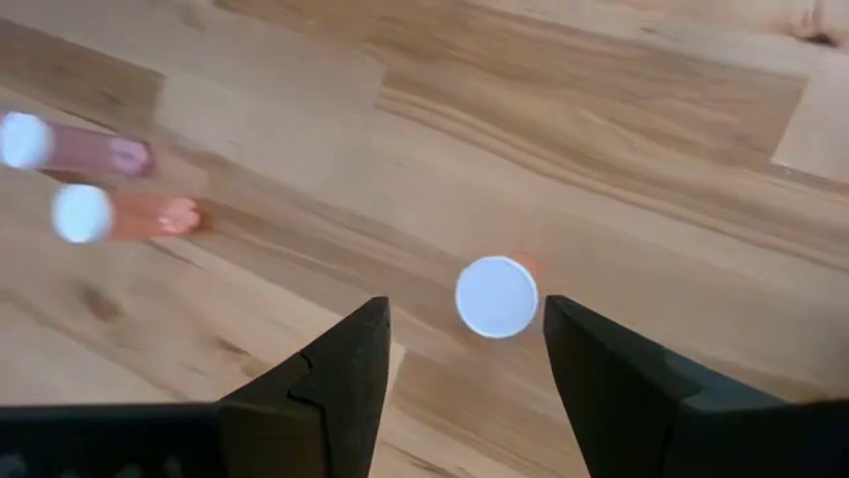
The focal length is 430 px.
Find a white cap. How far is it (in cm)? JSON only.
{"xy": [496, 298], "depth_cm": 13.8}
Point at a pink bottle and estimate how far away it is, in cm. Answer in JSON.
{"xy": [43, 145], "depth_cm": 20.2}
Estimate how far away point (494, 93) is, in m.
0.198
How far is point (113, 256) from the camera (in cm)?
27.1
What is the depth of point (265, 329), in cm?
24.0
